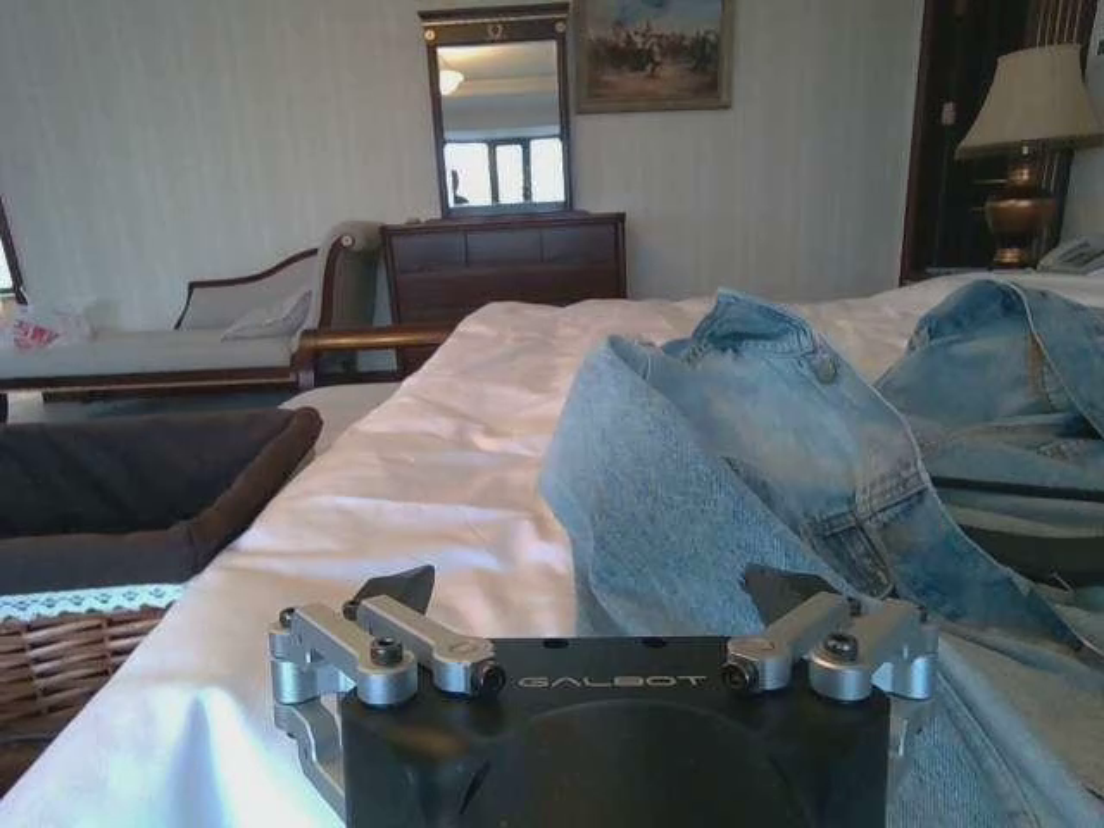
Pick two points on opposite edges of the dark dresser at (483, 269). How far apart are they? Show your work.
Real size: about 113.0 cm
Endpoints: (386, 275), (624, 261)
Size in the image = sqrt((624 - 386)^2 + (275 - 261)^2) = 238 px
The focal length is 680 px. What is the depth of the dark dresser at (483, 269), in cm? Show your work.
Depth = focal length * real size / size in the image = 680 * 113.0 / 238 = 322.9 cm
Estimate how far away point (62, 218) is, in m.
3.576
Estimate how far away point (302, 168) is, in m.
3.529
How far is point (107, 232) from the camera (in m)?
3.601
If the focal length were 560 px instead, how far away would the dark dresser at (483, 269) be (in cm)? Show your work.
Depth = focal length * real size / size in the image = 560 * 113.0 / 238 = 265.9 cm
